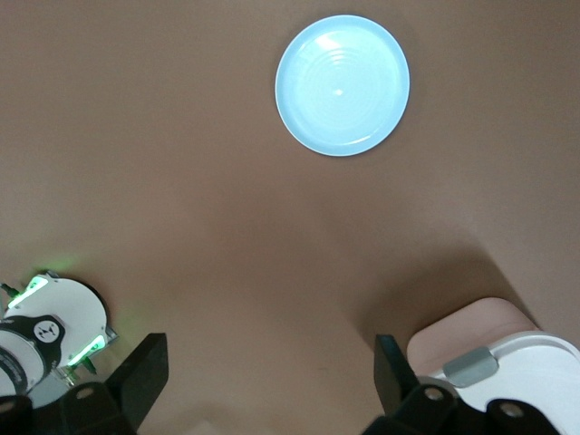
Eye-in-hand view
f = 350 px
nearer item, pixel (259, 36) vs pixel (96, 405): pixel (96, 405)
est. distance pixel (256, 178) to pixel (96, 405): 0.483 m
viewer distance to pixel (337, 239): 0.583 m
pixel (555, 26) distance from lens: 0.450 m
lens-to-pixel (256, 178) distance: 0.566 m
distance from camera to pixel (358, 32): 0.474 m
